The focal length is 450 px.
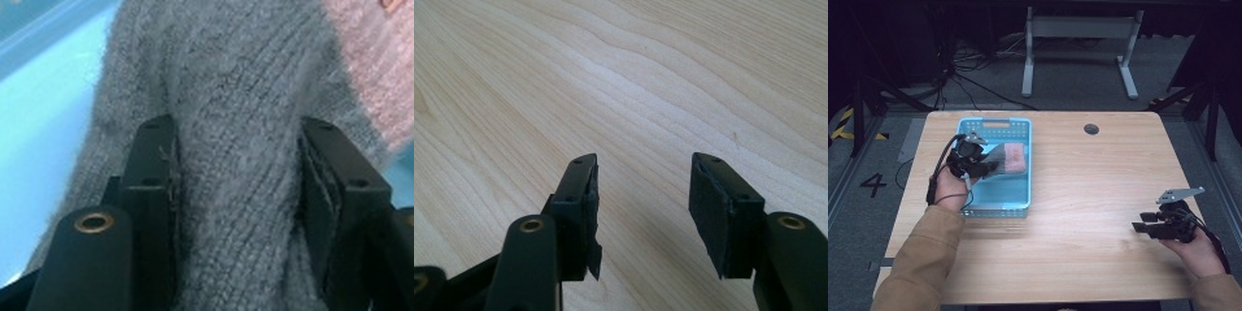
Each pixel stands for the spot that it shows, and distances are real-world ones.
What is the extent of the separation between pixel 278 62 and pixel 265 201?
28 millimetres

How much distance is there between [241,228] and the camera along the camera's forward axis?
8.5 centimetres

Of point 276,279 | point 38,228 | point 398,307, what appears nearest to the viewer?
point 398,307

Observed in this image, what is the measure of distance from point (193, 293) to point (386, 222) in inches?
1.44

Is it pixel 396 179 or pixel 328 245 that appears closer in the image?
pixel 328 245

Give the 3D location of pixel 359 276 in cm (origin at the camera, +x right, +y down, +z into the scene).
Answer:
(2.7, 2.1, 7.9)

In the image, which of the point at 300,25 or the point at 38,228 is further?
the point at 38,228

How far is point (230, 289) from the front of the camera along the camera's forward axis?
3.26 inches

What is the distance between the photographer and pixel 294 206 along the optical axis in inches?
3.56

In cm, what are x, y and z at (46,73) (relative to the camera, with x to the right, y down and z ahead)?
(-8.3, -4.3, 23.4)

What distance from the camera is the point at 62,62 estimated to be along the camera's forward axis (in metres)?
0.24

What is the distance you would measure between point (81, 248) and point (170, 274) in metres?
0.02

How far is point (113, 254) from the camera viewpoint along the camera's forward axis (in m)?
0.07

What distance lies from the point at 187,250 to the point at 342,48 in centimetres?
5.4

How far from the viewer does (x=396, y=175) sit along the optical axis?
0.677 feet

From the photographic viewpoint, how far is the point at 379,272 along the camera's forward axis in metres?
0.07

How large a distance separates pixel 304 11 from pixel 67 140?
15.5 centimetres

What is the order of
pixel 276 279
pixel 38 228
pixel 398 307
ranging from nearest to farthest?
pixel 398 307, pixel 276 279, pixel 38 228

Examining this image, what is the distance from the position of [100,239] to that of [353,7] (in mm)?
72

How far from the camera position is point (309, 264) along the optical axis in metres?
0.09

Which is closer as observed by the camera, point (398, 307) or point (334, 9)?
point (398, 307)

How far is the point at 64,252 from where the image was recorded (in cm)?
6.5

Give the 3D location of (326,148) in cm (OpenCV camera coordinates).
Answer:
(2.3, -0.1, 8.6)
